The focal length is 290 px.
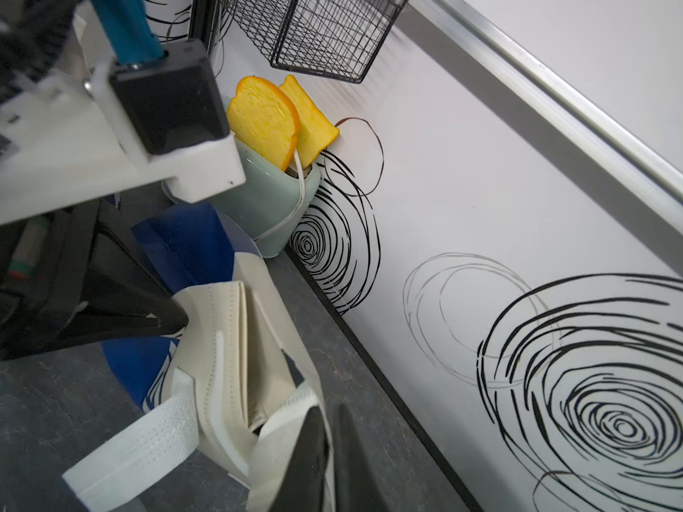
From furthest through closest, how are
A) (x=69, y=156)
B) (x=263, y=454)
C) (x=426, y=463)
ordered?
(x=426, y=463) → (x=69, y=156) → (x=263, y=454)

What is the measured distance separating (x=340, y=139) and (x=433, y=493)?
0.533 m

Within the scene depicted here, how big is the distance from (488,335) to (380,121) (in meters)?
0.331

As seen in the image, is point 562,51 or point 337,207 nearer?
point 562,51

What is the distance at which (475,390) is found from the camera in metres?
0.451

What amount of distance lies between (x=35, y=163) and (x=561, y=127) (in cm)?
37.0

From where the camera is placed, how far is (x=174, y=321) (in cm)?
16.6

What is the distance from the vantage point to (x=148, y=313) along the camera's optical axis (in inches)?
6.05

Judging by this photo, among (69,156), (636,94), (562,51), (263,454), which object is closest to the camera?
(263,454)

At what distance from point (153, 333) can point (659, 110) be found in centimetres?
43.4

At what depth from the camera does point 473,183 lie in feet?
1.241

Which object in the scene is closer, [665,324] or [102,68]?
[102,68]

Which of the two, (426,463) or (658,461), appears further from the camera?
(426,463)

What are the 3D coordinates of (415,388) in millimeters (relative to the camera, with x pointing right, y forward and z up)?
(130, 512, -218)

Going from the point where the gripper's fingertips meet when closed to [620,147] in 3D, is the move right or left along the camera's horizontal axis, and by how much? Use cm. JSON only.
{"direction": "right", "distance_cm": 24.6}

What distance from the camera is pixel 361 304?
539 mm

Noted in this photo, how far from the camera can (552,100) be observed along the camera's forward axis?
0.914 ft

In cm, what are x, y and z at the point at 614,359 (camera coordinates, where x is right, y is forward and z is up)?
(31.0, 34.1, -11.0)

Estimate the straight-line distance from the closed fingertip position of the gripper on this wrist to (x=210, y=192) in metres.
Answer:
0.092

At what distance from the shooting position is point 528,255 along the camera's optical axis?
1.193 ft

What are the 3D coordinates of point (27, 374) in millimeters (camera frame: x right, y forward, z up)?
(-320, 277, -113)

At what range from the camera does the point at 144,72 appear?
86 mm

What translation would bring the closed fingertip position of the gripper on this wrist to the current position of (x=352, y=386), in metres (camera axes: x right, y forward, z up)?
(0.020, 0.372, -0.147)

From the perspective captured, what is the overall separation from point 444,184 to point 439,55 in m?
0.148

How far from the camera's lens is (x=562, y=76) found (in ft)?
0.960

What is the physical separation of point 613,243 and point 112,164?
42.4cm

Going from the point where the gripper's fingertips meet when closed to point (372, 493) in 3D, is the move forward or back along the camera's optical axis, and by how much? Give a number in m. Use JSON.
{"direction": "back", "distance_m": 0.037}
